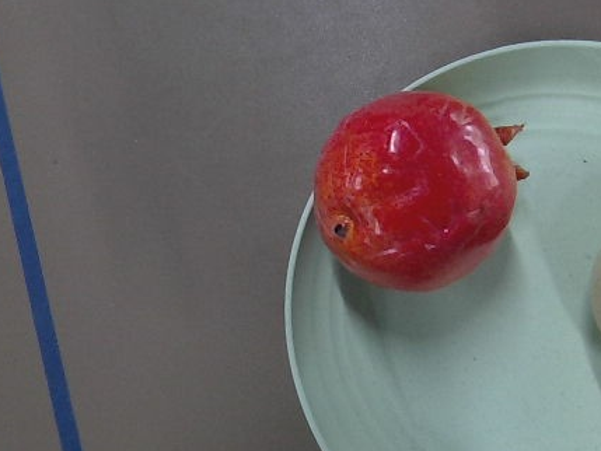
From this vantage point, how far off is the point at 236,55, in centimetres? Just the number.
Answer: 33.1
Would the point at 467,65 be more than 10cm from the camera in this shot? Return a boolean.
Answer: True
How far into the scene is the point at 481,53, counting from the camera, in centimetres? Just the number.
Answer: 27.9
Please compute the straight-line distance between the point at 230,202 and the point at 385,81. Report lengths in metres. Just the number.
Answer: 0.096
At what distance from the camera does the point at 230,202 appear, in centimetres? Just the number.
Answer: 32.0
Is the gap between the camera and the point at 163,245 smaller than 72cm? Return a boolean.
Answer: True
